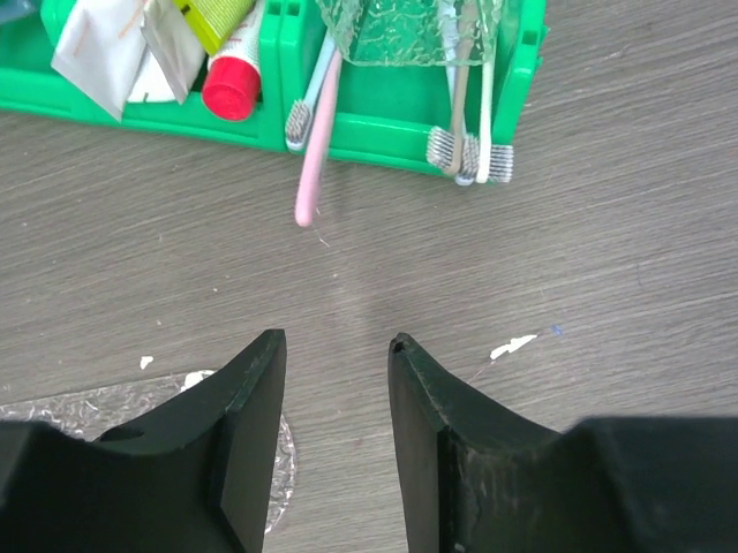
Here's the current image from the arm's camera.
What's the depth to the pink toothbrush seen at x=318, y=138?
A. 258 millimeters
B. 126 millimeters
A
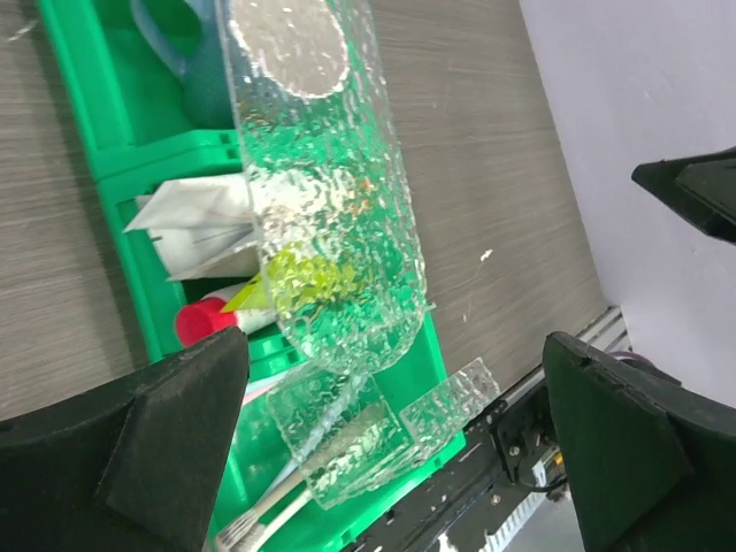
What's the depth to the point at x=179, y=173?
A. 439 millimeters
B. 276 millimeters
B
